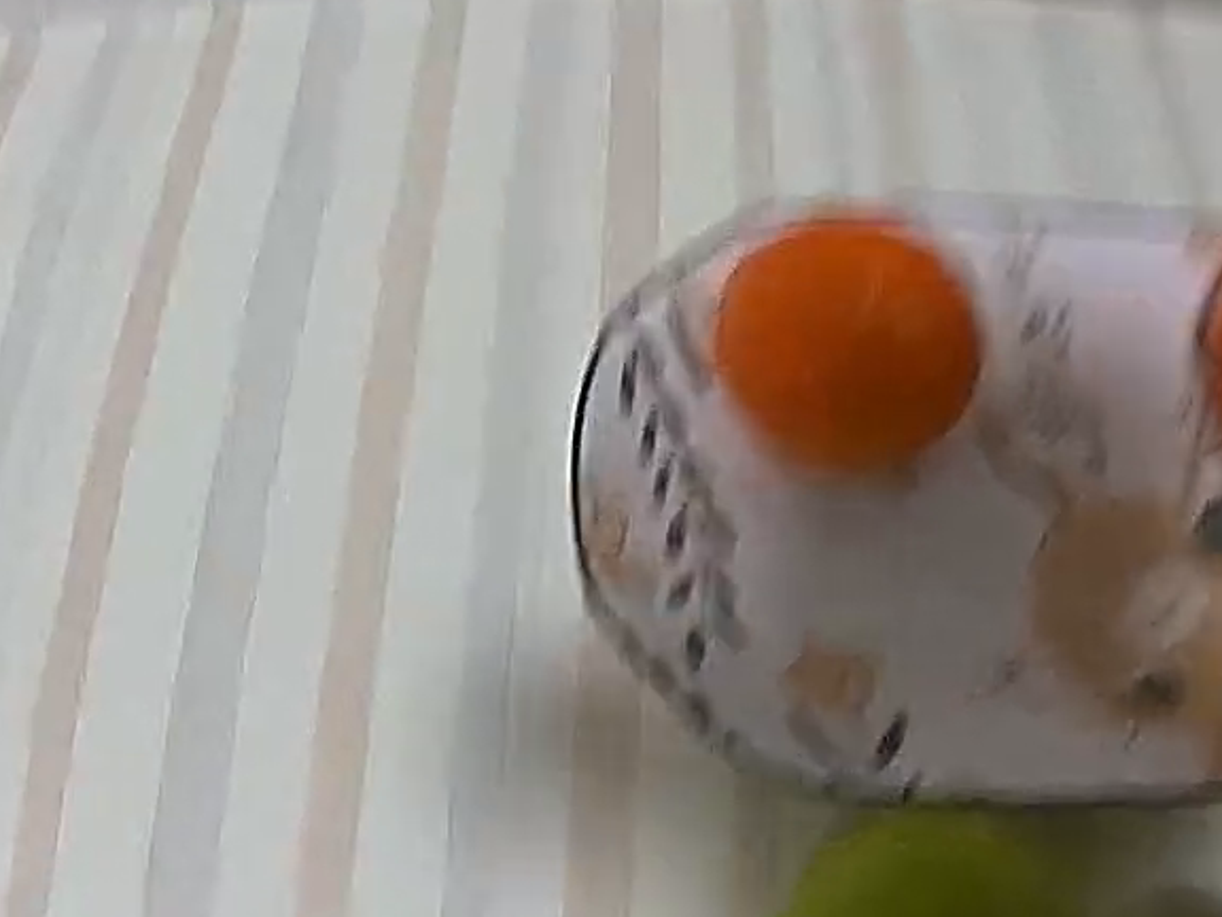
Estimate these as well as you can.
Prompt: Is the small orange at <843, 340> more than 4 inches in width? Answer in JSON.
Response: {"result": false}

